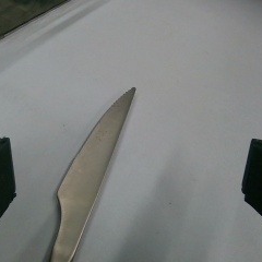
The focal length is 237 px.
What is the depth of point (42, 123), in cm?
15.3
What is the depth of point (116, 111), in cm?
16.6
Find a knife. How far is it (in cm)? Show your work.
Pixel: (94, 168)
Opposite edges: (68, 166), (102, 178)
Size in the image = √((102 - 68)² + (178 - 166)²) = 36 px
True size ≈ 2.1 cm
Depth = focal length × true size / size in the image = 237 × 2.1 / 36 = 13.8 cm
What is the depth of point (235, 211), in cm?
13.4
